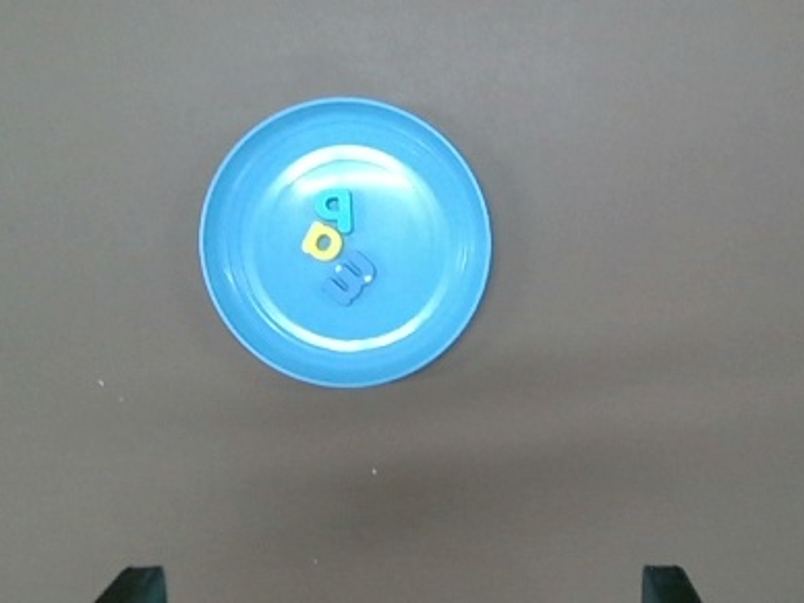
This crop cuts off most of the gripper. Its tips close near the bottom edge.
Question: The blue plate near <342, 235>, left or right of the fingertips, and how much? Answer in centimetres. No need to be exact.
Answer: 7 left

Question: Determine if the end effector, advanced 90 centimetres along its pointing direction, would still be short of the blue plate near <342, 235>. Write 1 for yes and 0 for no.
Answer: 0

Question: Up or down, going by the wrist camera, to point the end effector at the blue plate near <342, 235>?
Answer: up

